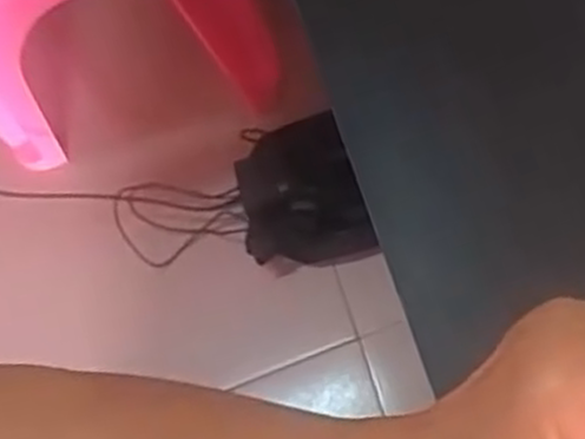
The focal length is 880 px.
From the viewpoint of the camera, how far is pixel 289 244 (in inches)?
43.47

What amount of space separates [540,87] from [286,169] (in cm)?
77.9

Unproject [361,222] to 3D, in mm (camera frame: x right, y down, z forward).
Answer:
(86, 3, 1083)

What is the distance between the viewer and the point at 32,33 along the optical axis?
3.597 ft

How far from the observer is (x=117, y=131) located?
4.093ft

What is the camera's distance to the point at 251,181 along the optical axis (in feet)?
3.794

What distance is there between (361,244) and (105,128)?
0.394 metres

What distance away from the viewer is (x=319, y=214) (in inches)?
43.09

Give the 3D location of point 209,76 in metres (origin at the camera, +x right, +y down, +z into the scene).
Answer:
(-0.103, -0.184, 1.149)

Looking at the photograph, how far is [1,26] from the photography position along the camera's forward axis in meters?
1.087

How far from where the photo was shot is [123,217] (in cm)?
120.8

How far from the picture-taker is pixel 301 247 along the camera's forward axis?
1.114m

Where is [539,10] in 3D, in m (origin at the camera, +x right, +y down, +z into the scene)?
(0.107, -0.091, 0.365)

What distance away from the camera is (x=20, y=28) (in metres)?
1.088
